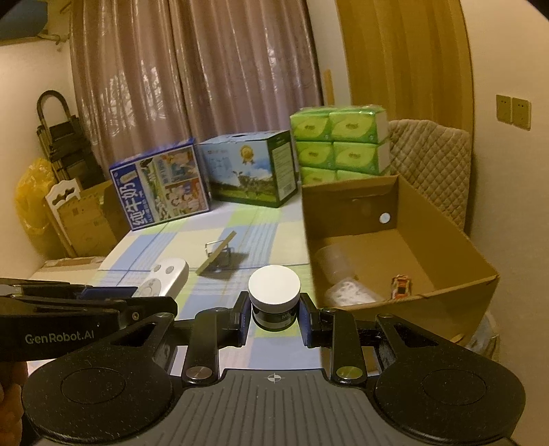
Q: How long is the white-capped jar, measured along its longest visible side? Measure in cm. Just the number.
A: 3.5
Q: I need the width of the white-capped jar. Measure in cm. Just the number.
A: 2.4
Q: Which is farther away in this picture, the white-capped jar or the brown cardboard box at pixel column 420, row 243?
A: brown cardboard box
